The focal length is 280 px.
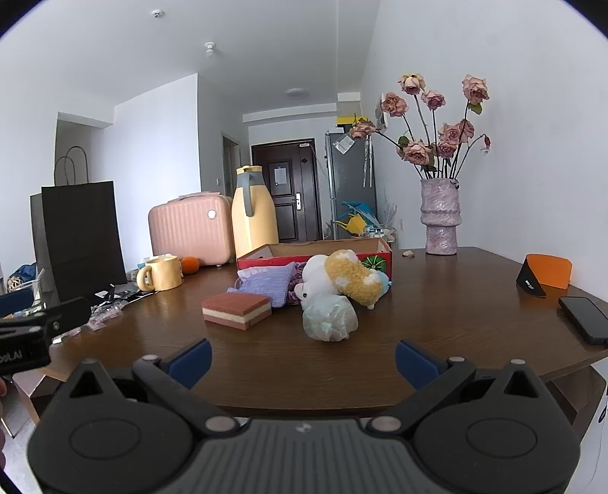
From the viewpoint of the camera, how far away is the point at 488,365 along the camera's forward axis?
0.253 meters

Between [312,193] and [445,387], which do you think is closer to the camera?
[445,387]

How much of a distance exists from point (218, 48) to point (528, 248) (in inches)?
123.07

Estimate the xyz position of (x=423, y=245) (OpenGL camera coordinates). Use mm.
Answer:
(741, 182, -1665)

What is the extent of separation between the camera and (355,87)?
3301 mm

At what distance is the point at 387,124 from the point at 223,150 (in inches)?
98.96

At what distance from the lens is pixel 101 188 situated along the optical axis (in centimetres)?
62.0

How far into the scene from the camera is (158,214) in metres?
0.864

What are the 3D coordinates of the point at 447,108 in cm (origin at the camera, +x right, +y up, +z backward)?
(62.6, 73.3, -97.4)

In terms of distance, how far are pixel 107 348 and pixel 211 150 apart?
3.432 metres

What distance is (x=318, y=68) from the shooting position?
9.381ft

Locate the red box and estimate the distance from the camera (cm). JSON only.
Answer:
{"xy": [266, 261], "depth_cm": 59.7}

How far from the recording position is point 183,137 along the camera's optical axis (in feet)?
9.158

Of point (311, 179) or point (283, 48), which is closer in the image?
point (283, 48)

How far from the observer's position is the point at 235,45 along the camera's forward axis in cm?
214.3

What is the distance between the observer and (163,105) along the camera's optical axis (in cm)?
269.8

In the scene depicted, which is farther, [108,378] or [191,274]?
[191,274]

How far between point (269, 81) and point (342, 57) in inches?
46.34
